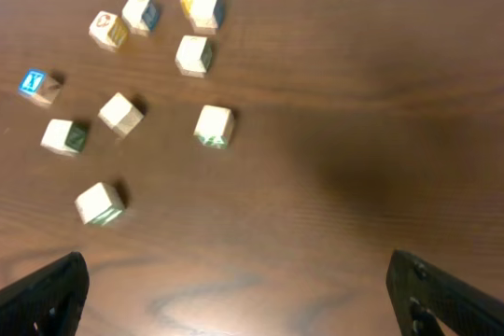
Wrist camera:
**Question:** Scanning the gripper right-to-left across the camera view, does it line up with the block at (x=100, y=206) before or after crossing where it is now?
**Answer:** After.

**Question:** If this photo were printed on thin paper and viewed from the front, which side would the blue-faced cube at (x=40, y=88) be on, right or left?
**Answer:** Left.

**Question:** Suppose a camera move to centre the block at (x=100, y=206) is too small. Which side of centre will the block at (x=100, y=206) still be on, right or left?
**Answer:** Left.

